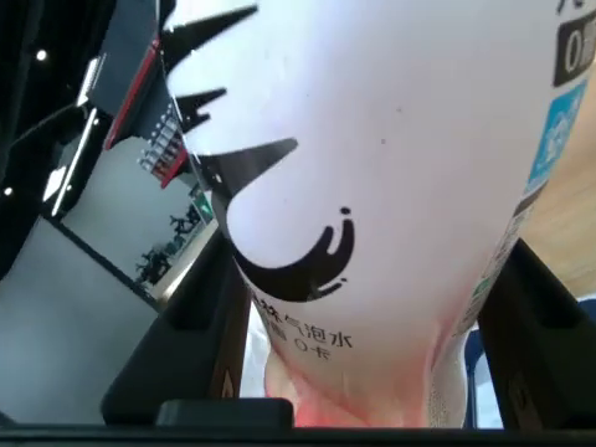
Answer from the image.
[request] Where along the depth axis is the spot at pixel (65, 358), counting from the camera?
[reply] The depth is 78.0 centimeters.
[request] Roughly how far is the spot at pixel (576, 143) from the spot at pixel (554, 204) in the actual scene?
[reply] 6.8 centimeters or so.
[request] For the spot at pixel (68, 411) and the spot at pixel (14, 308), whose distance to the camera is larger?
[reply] My answer is the spot at pixel (68, 411).
